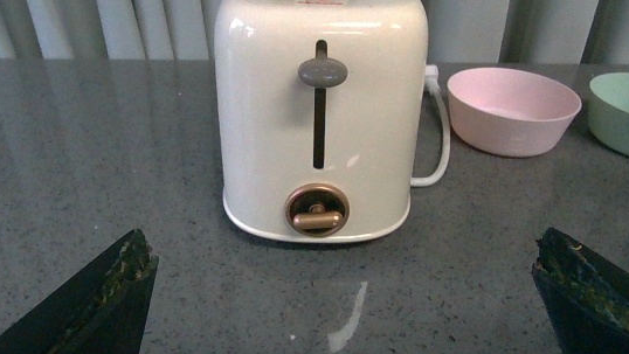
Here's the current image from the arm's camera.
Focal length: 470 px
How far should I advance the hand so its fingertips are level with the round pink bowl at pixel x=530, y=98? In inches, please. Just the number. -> 13.6
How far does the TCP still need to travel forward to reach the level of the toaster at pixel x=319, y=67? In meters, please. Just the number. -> 0.133
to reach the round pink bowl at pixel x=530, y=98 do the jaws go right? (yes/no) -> yes
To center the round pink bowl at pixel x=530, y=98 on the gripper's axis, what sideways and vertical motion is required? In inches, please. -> right: 9.0; down: 5.1
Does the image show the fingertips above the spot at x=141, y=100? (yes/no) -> no
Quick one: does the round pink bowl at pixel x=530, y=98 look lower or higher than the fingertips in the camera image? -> higher
